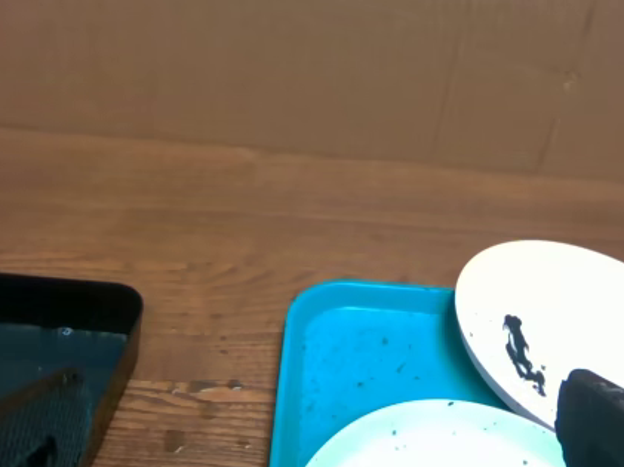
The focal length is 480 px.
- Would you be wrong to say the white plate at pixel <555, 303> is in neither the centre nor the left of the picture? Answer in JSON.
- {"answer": "no"}
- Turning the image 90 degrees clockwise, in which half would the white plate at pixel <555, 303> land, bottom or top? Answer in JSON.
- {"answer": "bottom"}
